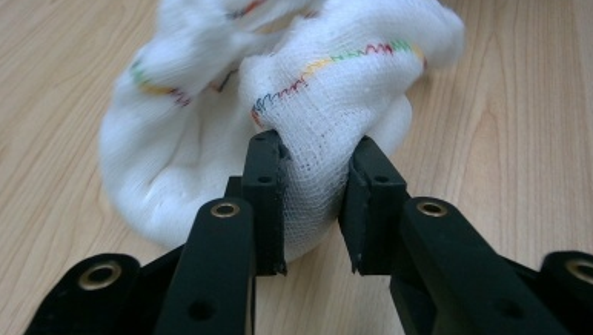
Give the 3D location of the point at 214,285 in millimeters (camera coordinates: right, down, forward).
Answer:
(-13, 19, 54)

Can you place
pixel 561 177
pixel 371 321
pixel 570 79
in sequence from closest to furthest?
1. pixel 371 321
2. pixel 561 177
3. pixel 570 79

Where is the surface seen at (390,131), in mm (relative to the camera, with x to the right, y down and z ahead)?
(33, -13, 120)

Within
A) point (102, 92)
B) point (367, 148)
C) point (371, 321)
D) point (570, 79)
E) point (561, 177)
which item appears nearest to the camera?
point (367, 148)

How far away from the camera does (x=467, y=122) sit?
6.08 inches

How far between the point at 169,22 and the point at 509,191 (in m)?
0.142

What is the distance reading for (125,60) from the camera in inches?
7.83

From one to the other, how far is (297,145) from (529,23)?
16.7cm

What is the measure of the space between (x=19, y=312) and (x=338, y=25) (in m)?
0.162

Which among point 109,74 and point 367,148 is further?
point 109,74

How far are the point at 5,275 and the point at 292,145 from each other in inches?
5.49

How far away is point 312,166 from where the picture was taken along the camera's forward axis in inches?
3.71

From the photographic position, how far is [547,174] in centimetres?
13.8

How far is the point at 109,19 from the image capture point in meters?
0.222

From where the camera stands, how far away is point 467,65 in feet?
0.562

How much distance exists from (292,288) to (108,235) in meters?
0.084

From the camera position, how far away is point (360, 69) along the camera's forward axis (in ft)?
0.317

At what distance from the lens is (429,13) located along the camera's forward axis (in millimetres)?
108

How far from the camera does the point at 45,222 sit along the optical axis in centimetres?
14.8

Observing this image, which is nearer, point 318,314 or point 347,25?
point 347,25

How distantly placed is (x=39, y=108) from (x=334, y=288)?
190 millimetres

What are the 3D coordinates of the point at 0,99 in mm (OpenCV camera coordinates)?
(-177, -41, 193)
